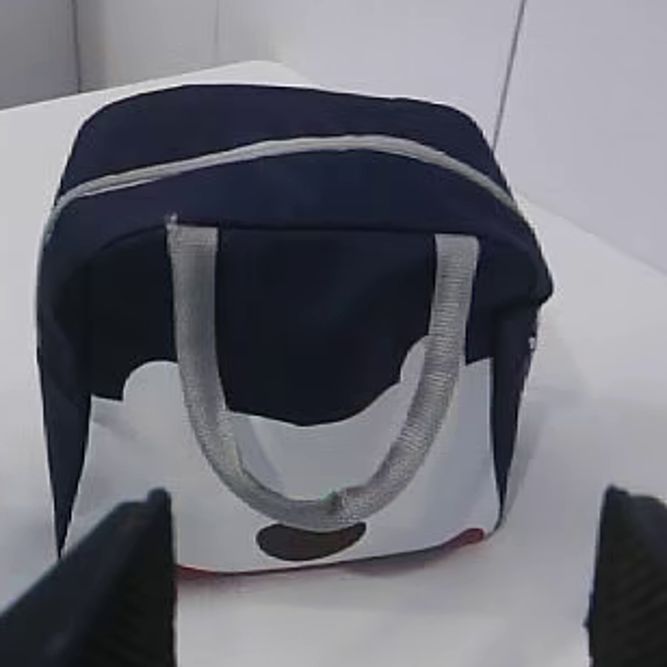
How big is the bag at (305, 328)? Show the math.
True size ≈ 24.1 cm
Opposite edges: (40, 328), (535, 328)
Size in pixels = 535 − 40 = 495 px
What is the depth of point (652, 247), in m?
0.873
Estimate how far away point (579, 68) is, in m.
0.869
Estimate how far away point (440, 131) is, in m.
0.518
